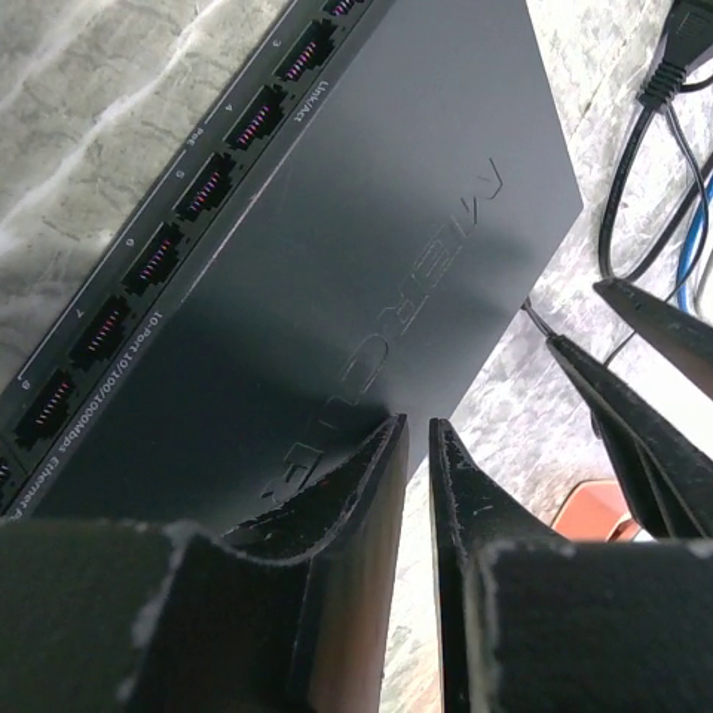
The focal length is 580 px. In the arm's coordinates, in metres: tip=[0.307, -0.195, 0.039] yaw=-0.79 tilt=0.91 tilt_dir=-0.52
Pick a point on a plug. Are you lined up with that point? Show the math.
Plug: at (698, 30)
Where the gripper would land, going straight down: (411, 429)
Error right in the picture ≈ 0.175 m
Error up in the picture ≈ 0.070 m
Picture right, in the arm's axes = (cos(yaw), sin(yaw)) = (cos(-0.79), sin(-0.79)) = (0.704, -0.710)
Picture up, in the arm's axes = (-sin(yaw), cos(yaw)) = (0.710, 0.704)
Move = error right × picture right + error up × picture up = 0.175 × (0.704, -0.710) + 0.070 × (0.710, 0.704) = (0.173, -0.075) m
New position = tip + move = (0.307, -0.195) + (0.173, -0.075) = (0.480, -0.270) m
Length of the move = √(0.173² + (-0.075)²) = 0.189 m
Lined up (within 0.02 m)? 0.189 ≥ 0.02, so no
